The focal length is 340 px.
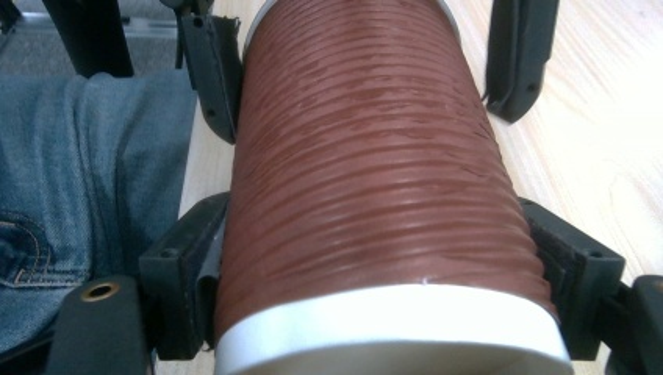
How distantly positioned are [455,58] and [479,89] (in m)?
0.175

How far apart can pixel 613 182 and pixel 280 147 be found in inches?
9.02

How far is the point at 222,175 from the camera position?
180 mm

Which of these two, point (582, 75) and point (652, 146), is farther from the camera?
point (582, 75)

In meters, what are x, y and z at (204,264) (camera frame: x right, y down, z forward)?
(-0.026, 0.016, 0.069)

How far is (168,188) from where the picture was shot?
23.0cm

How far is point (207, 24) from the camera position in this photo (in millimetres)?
101

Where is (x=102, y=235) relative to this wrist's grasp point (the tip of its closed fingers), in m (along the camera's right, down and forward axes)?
(-0.149, 0.023, 0.095)

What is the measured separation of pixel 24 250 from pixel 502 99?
24.9 cm

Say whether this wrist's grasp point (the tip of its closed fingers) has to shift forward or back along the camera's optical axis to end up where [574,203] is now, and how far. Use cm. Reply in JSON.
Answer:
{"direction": "forward", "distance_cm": 8.1}

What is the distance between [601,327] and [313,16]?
0.087 meters

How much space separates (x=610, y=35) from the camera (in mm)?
288

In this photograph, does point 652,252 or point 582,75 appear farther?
point 582,75

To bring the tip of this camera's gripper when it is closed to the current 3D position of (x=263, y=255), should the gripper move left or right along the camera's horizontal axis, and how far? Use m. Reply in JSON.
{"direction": "left", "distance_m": 0.020}

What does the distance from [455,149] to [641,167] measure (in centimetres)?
23.1

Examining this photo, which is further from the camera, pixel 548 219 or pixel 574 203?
pixel 574 203

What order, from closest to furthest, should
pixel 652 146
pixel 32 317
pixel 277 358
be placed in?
pixel 277 358 → pixel 32 317 → pixel 652 146

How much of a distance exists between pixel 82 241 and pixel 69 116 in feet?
0.299

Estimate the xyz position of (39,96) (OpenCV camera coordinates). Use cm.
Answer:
(-20.5, -6.5, 23.8)

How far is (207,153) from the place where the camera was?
7.28 inches

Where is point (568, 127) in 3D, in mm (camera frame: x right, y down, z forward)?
(159, -40, 226)

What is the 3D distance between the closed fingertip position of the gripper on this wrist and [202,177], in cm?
10.1

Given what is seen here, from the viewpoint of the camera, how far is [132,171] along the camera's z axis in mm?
226

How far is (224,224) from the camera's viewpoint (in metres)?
0.080

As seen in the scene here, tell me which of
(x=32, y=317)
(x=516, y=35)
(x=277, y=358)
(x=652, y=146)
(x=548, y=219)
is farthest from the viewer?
(x=652, y=146)

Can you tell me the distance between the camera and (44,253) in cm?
19.0

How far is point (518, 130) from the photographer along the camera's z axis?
22.0cm
